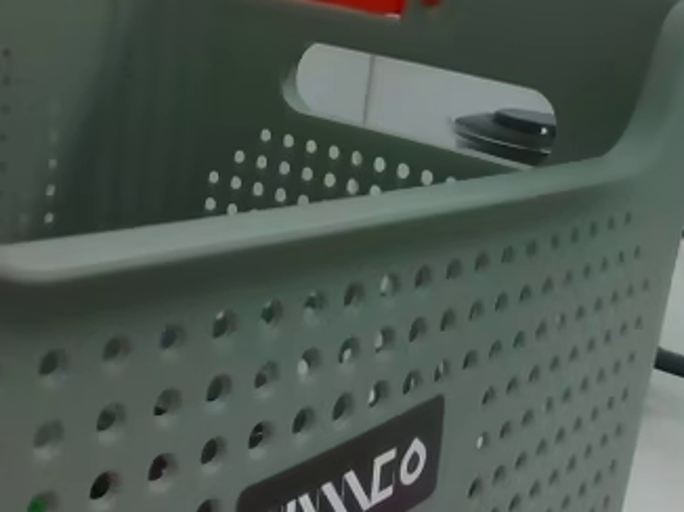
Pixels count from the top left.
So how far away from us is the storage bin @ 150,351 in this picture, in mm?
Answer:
185 mm
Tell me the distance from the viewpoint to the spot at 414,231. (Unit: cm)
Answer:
22.3 cm
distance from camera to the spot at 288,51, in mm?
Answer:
461 mm
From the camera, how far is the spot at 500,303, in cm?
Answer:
26.4 cm
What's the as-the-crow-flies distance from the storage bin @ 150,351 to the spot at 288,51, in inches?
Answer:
11.4 in
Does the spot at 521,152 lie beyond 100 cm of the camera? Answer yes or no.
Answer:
No
